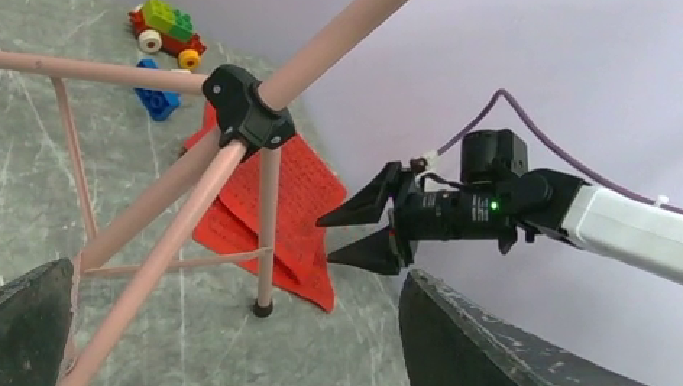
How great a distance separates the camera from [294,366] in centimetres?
64.4

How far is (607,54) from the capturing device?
847 millimetres

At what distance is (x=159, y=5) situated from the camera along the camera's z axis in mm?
748

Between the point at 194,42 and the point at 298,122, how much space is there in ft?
0.81

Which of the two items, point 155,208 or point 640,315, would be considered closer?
point 155,208

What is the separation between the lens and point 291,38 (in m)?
1.01

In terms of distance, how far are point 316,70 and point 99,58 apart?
0.43 metres

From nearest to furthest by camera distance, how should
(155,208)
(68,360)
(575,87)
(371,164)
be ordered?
1. (155,208)
2. (68,360)
3. (575,87)
4. (371,164)

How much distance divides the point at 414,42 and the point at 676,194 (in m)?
0.42

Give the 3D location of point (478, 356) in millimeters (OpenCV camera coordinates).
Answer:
(20, 25, 97)

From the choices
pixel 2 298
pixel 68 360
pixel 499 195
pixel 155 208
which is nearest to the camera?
pixel 2 298

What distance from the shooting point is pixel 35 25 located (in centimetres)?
62.1

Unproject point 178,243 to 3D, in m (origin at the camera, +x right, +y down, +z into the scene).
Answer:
(-0.089, 0.028, 0.332)

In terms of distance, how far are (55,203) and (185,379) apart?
0.621 ft

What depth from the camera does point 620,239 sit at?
0.60 m

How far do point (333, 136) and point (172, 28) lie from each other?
1.215 ft

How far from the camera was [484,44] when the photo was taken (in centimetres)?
93.3

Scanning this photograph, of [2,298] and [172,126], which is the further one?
[172,126]

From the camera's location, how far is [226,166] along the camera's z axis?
13.53 inches

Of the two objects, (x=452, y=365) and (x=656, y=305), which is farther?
(x=656, y=305)

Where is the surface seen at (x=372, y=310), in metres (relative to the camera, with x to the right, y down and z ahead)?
(0.038, 0.155, 0.839)

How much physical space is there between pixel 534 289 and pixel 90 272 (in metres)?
0.61

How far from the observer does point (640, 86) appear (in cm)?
82.4
